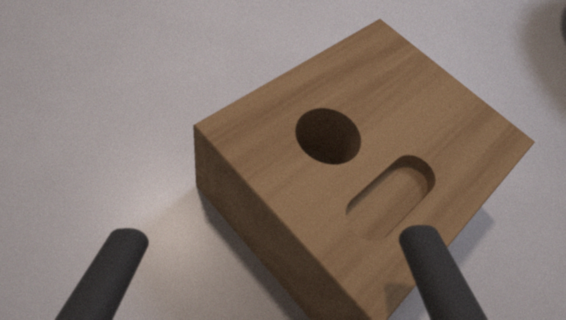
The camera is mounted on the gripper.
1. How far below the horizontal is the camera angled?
about 58°
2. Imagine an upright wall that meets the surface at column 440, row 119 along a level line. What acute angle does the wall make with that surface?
about 90°
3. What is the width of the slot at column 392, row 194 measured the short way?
about 0.7 in
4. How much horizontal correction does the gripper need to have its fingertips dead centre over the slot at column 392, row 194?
about 2.2 in
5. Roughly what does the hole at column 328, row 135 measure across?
about 1.1 in
